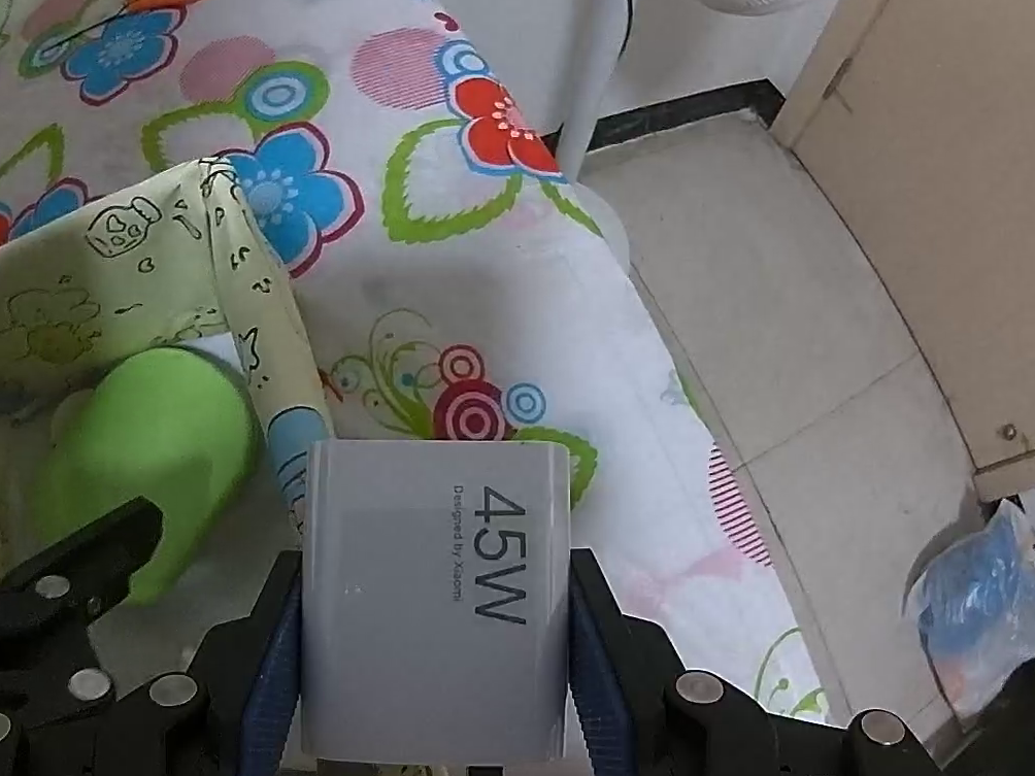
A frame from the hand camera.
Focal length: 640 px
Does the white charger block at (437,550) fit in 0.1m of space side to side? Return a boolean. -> true
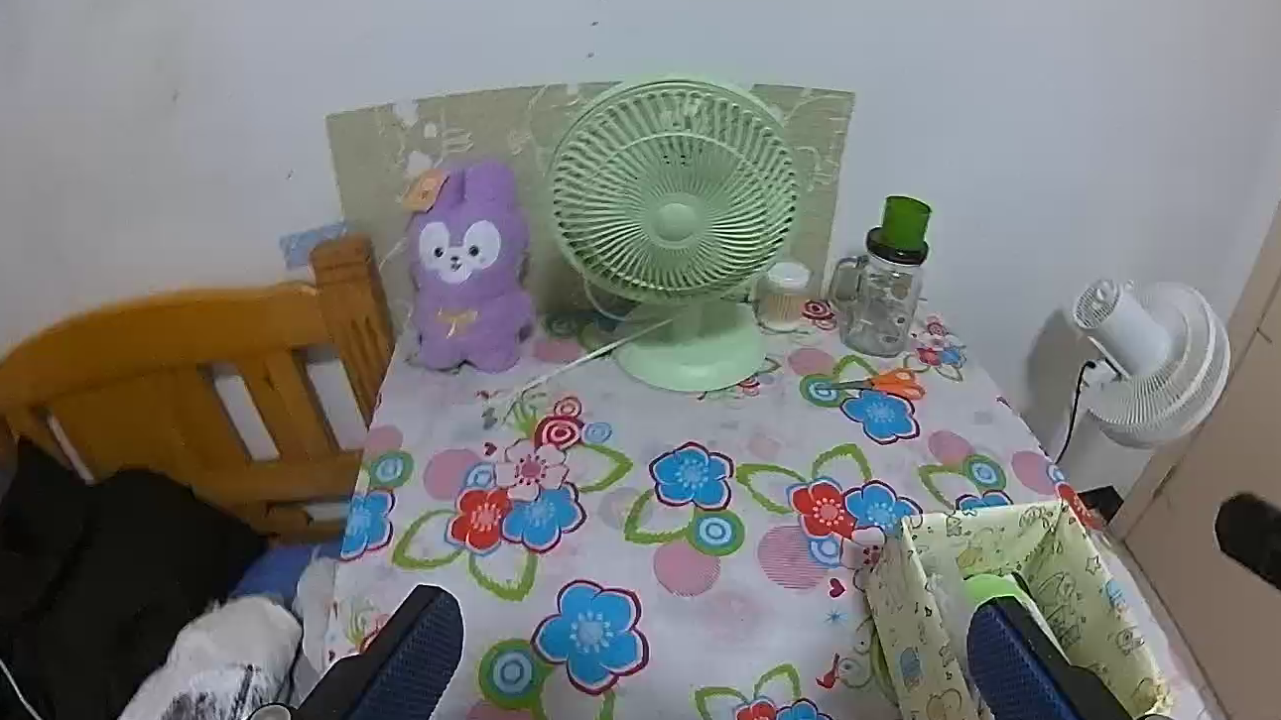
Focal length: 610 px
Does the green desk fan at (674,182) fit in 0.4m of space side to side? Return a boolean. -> true
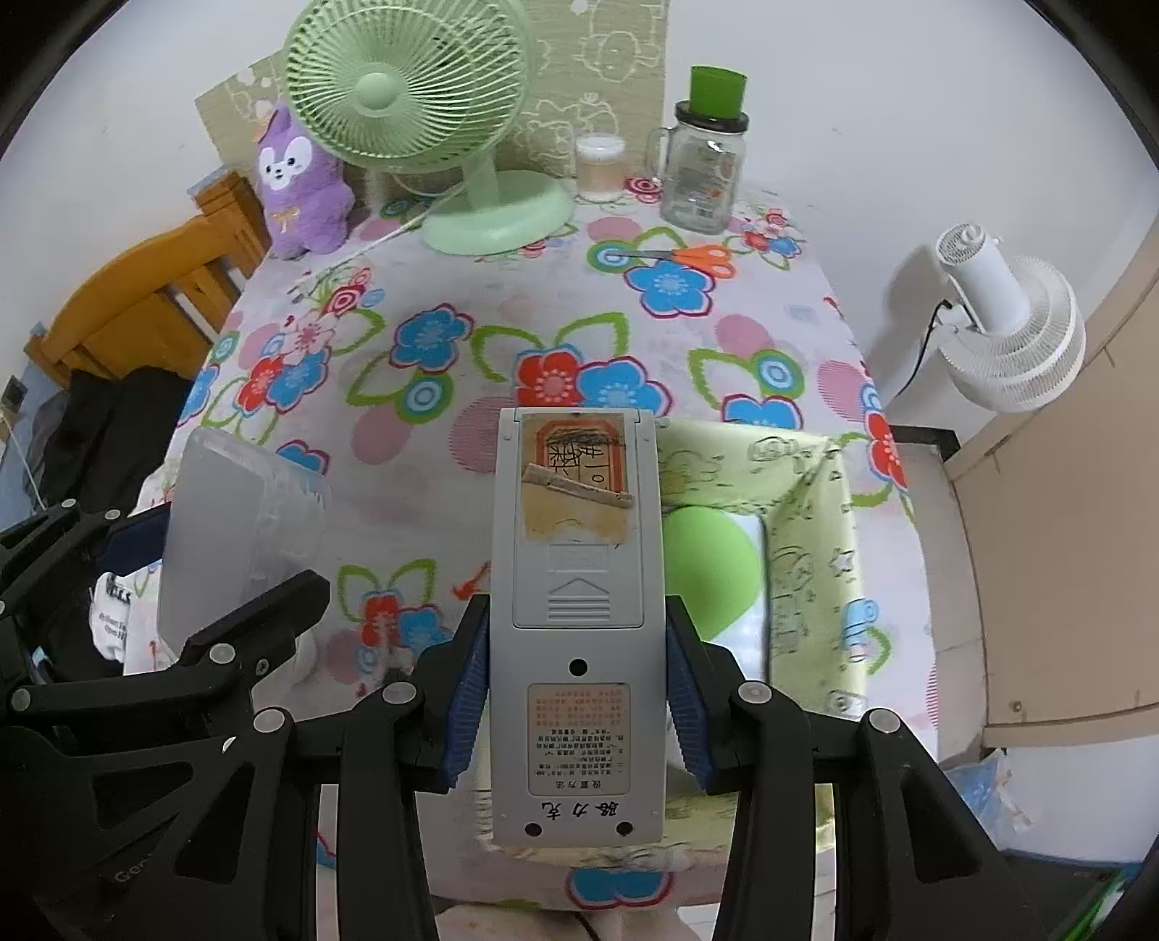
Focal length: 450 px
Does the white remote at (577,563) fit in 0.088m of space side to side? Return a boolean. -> true
